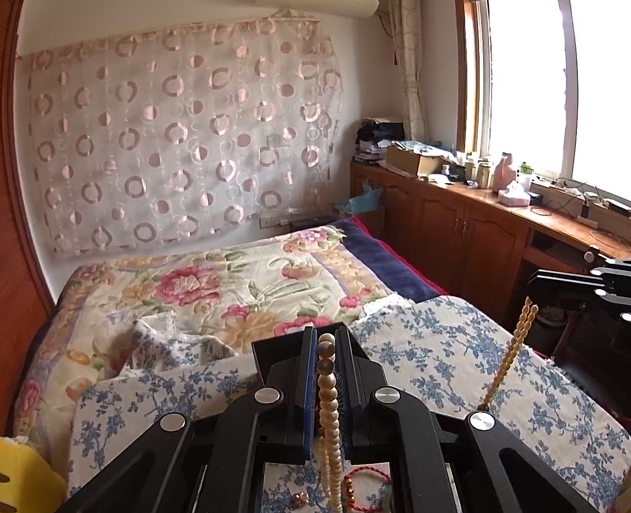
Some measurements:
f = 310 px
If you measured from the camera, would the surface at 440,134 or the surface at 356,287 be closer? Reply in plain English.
Of the surface at 440,134 and the surface at 356,287, the camera is closer to the surface at 356,287.
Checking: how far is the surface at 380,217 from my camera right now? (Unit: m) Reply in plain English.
In this image, the depth of the surface at 380,217 is roughly 2.04 metres.
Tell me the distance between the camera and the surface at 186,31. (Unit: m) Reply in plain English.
The range from the camera to the surface at 186,31 is 1.45 metres.
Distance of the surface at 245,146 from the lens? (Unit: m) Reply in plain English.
The surface at 245,146 lies at roughly 1.96 metres from the camera.
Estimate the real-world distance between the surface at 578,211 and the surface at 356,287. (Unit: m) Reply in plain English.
The real-world distance between the surface at 578,211 and the surface at 356,287 is approximately 1.22 metres.
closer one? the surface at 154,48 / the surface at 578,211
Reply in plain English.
When the surface at 154,48 and the surface at 578,211 are compared by distance to the camera, the closer is the surface at 578,211.
